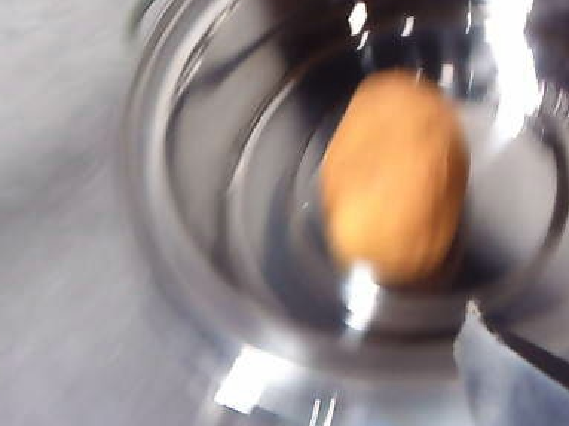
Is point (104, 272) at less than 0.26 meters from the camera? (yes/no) No.
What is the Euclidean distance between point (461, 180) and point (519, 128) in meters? Approximately 0.074 meters.
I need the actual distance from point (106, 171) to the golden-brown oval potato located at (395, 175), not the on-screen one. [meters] Approximately 0.244 meters.
